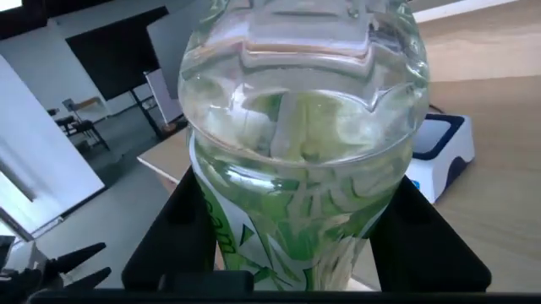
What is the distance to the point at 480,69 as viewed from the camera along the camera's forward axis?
1.779ft

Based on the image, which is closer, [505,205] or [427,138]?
[505,205]

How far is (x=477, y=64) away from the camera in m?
0.543

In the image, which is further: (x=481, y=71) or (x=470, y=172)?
(x=481, y=71)

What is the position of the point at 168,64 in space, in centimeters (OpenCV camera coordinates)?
(-38.0, -33.0, 103.8)

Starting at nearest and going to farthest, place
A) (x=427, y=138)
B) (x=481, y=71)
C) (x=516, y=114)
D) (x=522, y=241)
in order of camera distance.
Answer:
(x=522, y=241) → (x=427, y=138) → (x=516, y=114) → (x=481, y=71)

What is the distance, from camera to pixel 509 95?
0.469 meters

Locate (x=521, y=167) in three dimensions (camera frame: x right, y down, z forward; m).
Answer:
(0.309, 0.019, 0.338)

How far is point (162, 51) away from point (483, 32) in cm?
96.2

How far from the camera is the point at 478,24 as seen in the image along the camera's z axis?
0.506m

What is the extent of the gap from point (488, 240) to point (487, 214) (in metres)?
0.034

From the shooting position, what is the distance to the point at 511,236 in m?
0.277

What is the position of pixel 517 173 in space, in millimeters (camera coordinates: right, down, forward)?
(300, 26, 333)

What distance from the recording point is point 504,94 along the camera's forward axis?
1.564 ft

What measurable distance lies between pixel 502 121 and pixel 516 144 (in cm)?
7.0

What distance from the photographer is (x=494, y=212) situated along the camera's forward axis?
304mm

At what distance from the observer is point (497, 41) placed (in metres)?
0.502

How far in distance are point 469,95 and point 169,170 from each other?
744 millimetres

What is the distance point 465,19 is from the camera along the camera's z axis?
0.516 m

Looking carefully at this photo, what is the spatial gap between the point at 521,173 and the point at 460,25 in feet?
1.109

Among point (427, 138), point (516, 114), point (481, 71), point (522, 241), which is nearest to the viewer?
point (522, 241)

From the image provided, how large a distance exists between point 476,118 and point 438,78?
188 millimetres
